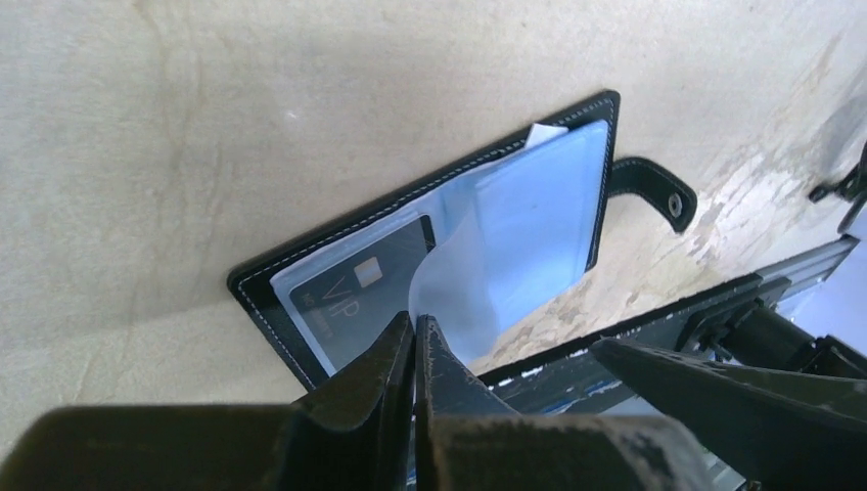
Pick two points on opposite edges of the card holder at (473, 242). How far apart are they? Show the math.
Actual span: about 18.1 cm
Edge pixels: (276, 350), (658, 165)
Span in the image = sqrt((658 - 276)^2 + (350 - 165)^2) = 424 px
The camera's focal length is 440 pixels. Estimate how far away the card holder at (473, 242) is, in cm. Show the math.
Distance = focal length * actual span / span in the image = 440 * 18.1 / 424 = 18.8 cm
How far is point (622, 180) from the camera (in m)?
0.21
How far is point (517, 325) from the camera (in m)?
0.25
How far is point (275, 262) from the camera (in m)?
0.14
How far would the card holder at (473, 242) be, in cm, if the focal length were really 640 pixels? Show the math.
Distance = focal length * actual span / span in the image = 640 * 18.1 / 424 = 27.3 cm
